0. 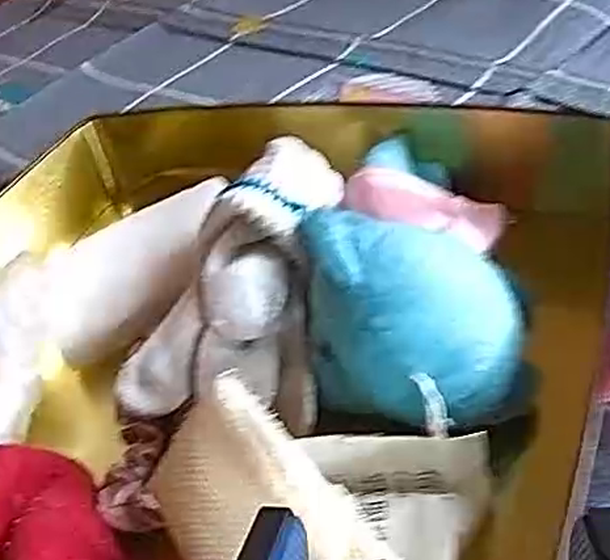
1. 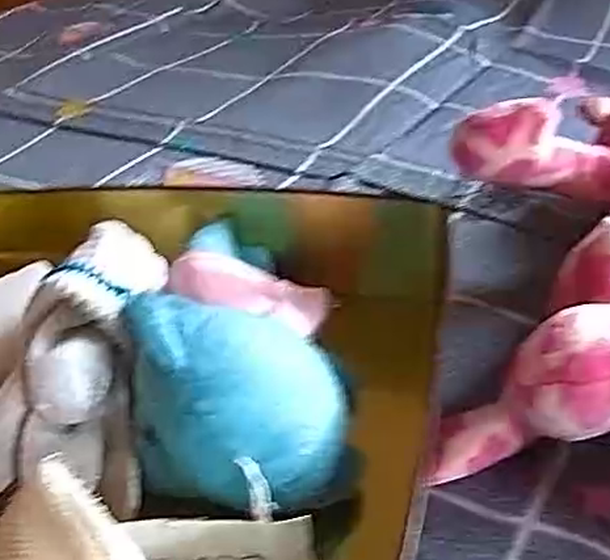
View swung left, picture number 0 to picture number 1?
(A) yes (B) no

B

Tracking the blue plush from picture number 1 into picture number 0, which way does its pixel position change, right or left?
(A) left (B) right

B

